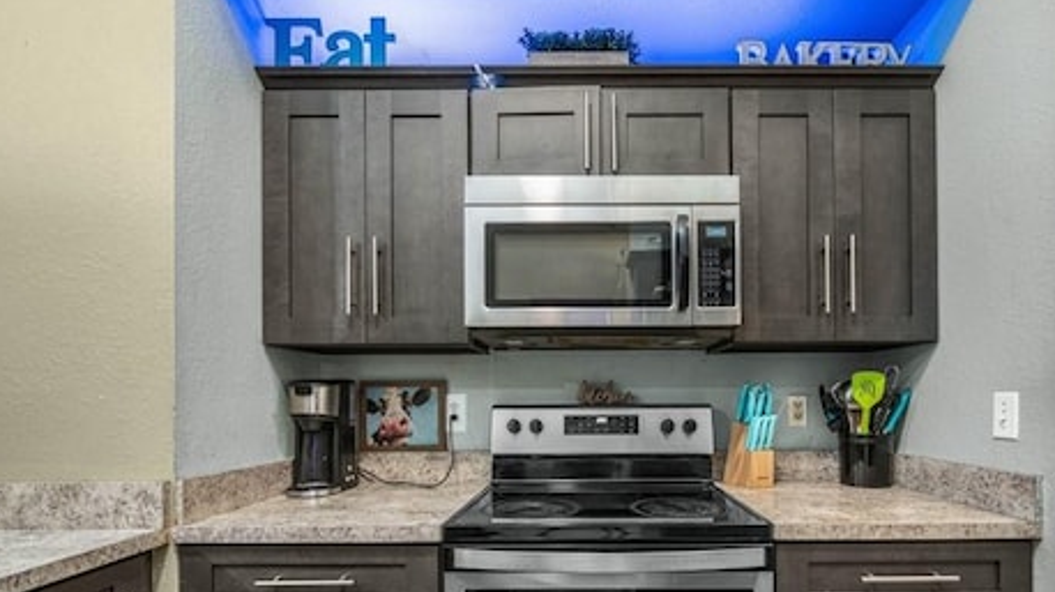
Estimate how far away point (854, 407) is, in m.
2.061
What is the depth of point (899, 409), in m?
2.061
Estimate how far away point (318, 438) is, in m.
1.952
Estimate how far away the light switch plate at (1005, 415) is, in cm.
161.3
